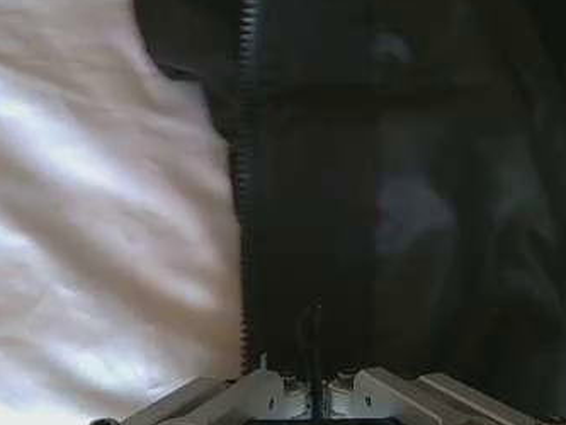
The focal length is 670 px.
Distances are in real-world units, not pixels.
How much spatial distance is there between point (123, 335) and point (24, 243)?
52mm

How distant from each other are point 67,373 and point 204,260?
0.07 meters

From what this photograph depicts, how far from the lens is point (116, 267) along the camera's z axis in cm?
25.9

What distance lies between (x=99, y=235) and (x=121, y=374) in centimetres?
5.5

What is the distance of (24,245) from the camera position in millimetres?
255

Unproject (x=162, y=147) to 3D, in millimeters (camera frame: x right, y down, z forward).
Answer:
(-51, -28, 283)

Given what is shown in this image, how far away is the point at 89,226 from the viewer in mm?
264

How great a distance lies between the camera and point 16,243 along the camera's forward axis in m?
0.26

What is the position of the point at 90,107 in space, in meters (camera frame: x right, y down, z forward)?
(-0.082, -0.045, 0.285)

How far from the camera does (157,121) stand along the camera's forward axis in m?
0.29

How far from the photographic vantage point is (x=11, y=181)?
0.27 metres

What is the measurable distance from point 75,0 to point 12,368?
6.62 inches

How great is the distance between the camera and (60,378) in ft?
0.79

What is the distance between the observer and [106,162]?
0.906 feet
